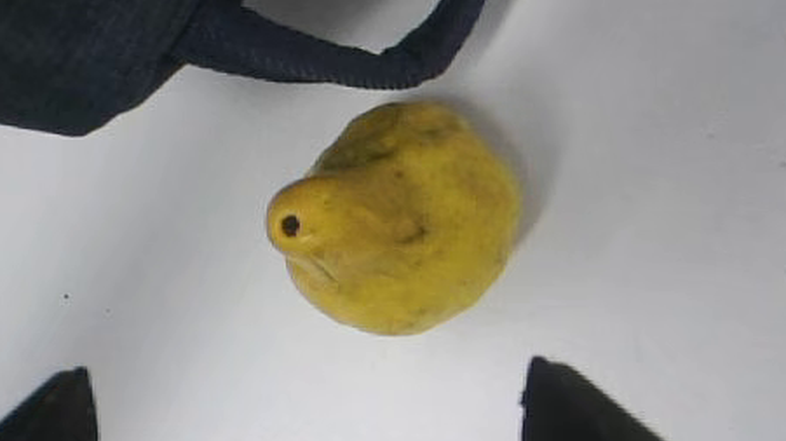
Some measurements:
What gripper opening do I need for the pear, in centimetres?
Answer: 6.9
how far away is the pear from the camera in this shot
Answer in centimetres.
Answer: 23.0
